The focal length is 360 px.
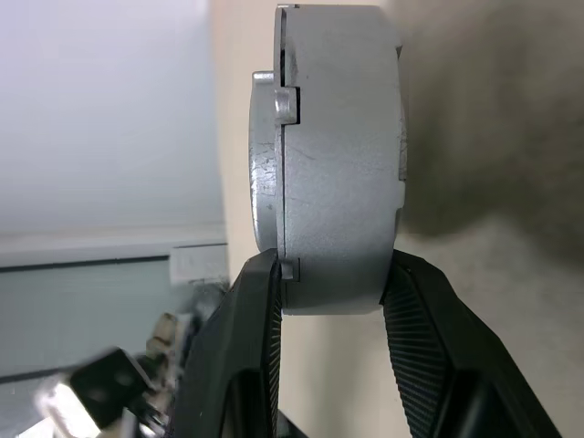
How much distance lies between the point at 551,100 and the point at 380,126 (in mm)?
43

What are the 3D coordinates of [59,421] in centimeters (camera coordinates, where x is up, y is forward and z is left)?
(-11.2, 19.7, 12.9)

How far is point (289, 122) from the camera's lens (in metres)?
0.075

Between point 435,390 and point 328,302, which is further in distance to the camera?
point 328,302

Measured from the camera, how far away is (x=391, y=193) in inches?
2.95

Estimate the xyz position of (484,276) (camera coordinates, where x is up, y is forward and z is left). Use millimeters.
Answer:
(-17, 106, -57)

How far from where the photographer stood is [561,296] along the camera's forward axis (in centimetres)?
8.6

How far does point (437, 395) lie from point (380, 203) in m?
0.037

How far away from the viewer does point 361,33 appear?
0.266ft

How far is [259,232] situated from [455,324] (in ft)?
0.168

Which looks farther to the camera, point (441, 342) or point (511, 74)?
point (511, 74)

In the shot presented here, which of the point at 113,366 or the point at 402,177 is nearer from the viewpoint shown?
the point at 402,177

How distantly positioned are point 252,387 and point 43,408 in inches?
8.42

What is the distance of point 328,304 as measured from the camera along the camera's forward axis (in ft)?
0.286

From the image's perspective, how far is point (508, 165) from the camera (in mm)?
94

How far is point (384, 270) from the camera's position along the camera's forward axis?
0.081 meters

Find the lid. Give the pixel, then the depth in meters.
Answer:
[267,164], 0.089 meters

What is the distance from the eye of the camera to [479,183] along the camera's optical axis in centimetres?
10.3
